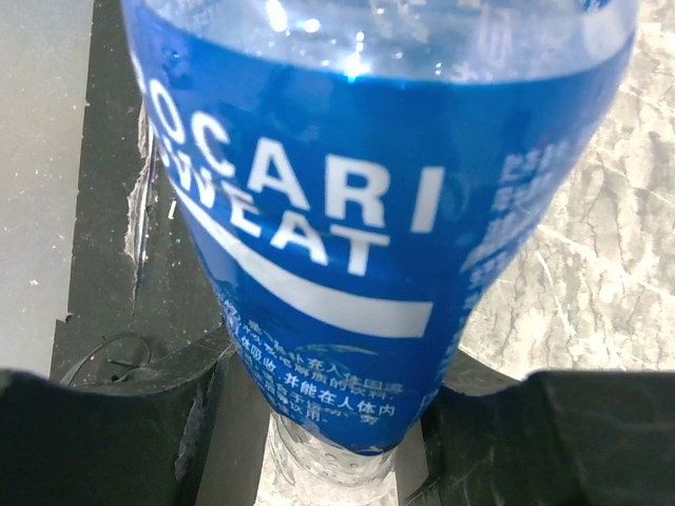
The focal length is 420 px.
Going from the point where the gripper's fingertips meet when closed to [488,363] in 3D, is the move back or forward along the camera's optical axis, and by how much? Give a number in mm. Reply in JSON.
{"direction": "forward", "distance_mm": 74}

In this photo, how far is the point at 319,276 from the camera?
0.053 metres

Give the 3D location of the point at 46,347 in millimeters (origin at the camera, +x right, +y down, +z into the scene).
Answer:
(-208, 67, 286)

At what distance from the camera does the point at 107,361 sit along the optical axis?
0.272 metres

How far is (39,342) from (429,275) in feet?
1.086

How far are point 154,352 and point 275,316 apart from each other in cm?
24.1

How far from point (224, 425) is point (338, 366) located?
0.019 metres

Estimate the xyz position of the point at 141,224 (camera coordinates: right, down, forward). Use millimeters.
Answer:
(-129, -17, 262)

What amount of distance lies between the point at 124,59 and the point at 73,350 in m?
0.196

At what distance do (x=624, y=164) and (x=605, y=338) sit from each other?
0.088m

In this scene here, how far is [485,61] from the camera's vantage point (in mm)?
41

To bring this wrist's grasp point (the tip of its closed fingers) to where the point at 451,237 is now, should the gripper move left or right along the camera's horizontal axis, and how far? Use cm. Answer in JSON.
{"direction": "right", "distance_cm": 1.8}

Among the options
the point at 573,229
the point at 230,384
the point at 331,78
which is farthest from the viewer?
the point at 573,229

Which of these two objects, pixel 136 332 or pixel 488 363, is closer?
pixel 488 363

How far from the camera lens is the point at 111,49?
260 millimetres

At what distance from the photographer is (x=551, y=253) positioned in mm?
213

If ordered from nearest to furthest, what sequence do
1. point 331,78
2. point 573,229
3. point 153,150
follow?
1. point 331,78
2. point 573,229
3. point 153,150

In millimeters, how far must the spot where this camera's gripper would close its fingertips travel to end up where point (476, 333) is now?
109

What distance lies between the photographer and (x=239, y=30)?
0.041 m

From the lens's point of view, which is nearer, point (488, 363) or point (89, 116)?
point (488, 363)

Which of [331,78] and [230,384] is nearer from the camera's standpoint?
[331,78]

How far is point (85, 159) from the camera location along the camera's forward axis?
26.9cm

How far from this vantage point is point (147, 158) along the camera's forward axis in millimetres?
258

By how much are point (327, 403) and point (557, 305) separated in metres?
0.183

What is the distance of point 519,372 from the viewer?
219mm

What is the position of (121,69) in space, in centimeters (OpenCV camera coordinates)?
(-14.1, -11.5, 25.9)

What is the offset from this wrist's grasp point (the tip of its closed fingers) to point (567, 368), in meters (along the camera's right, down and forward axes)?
(0.121, 0.043, 0.065)
